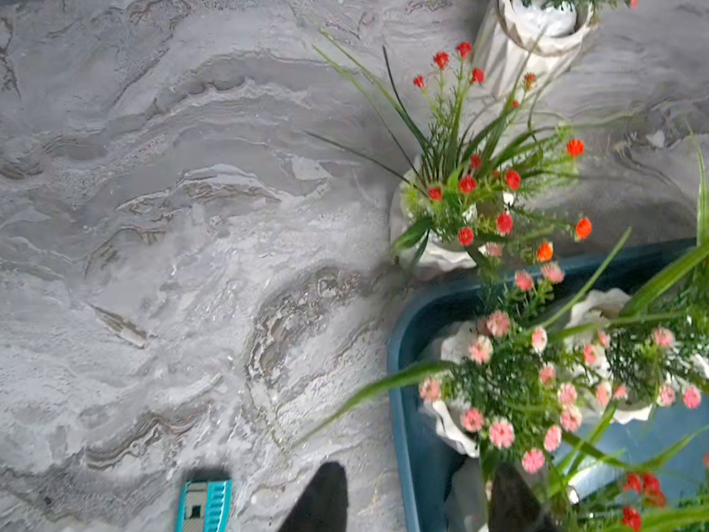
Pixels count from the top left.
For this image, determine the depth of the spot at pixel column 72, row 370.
0.344 metres
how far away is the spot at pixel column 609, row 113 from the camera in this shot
0.381 metres
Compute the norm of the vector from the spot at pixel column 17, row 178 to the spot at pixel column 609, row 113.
0.533 metres
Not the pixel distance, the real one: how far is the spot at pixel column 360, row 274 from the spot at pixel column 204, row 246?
0.129 metres
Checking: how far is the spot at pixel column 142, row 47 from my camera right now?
0.403 metres
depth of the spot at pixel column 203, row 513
0.309 metres
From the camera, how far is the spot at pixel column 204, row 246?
0.361 metres
